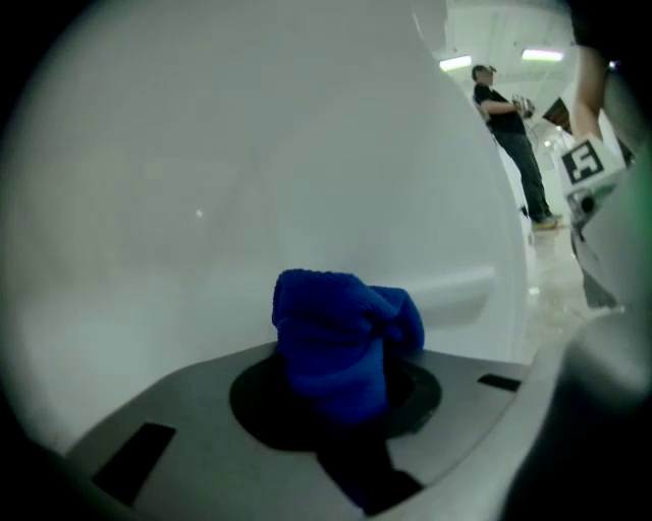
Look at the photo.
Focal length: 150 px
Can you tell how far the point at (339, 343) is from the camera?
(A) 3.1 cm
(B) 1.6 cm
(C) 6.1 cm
C
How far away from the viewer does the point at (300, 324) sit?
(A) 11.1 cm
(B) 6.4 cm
B
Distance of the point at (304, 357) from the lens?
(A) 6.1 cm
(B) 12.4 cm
A
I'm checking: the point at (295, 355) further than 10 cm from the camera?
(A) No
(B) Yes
A
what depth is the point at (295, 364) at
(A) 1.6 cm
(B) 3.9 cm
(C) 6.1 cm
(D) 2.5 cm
C
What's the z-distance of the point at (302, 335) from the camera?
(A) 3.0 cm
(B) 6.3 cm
B
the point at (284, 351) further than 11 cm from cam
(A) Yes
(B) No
B
